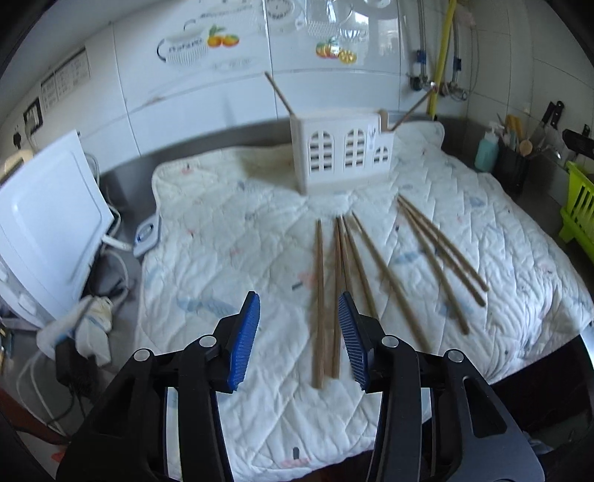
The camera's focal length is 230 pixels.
Question: Give me the depth of pixel <186, 234>. (in cm) A rough figure will do. Format: JSON
Answer: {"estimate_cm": 35}

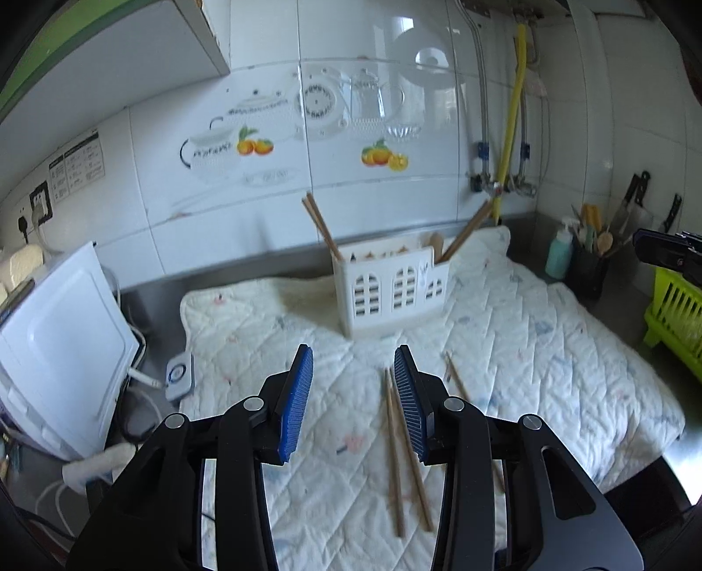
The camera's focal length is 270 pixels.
Question: Give me the depth of pixel <511, 256>. (in cm) A rough figure will do. Format: JSON
Answer: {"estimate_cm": 68}

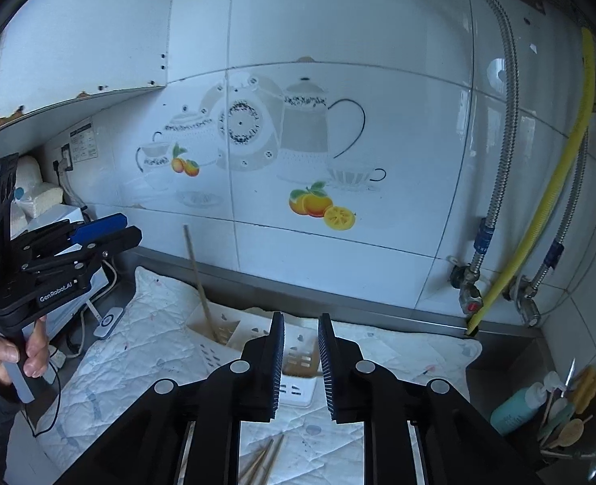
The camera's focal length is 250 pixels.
Question: Give me the depth of pixel <210, 236>. (in cm) A rough figure will do. Format: JSON
Answer: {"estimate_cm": 45}

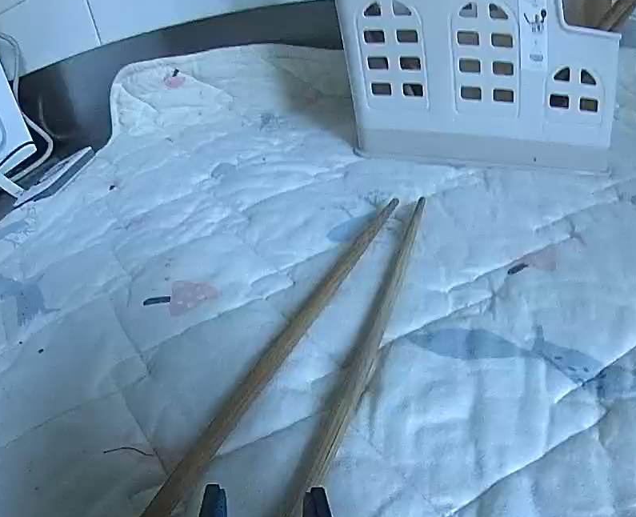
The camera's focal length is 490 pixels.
Question: Give me the depth of pixel <19, 348>. (in cm) A rough figure will do. Format: JSON
Answer: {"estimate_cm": 23}

